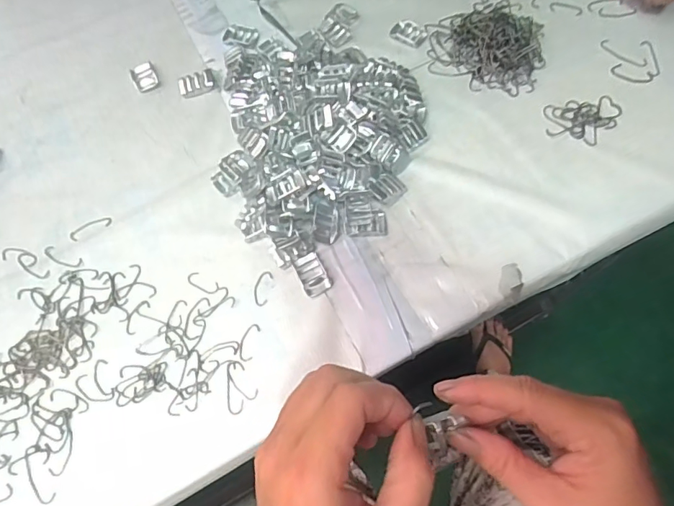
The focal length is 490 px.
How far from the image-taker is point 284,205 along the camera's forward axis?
0.44 meters

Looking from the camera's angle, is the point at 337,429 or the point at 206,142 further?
the point at 206,142

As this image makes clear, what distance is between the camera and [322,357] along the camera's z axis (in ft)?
1.35

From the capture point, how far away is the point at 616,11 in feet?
1.75

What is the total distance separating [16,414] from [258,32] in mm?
448

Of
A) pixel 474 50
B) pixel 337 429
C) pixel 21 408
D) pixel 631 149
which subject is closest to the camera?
pixel 337 429

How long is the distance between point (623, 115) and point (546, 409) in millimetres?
380

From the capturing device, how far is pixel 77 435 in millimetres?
403

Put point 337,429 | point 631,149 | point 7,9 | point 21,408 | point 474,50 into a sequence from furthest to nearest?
point 7,9
point 474,50
point 631,149
point 21,408
point 337,429

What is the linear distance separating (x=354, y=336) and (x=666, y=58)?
0.43 metres

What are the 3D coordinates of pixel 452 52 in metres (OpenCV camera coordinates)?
(0.124, -0.215, 0.525)

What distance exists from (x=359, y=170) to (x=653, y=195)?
27.1 cm

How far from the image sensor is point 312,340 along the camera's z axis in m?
0.42

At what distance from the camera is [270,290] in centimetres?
43.9

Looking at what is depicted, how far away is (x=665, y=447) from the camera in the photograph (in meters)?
1.12

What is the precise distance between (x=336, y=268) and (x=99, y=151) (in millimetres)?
283

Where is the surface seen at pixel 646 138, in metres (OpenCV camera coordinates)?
(0.299, -0.111, 0.474)

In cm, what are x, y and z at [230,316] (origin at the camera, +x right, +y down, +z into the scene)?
(-9.5, 5.6, 43.3)

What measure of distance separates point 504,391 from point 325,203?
0.27 m

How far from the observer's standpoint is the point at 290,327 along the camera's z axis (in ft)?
1.39

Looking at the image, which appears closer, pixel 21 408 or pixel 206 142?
pixel 21 408

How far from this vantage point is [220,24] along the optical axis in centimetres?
56.3

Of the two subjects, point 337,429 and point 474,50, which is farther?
point 474,50
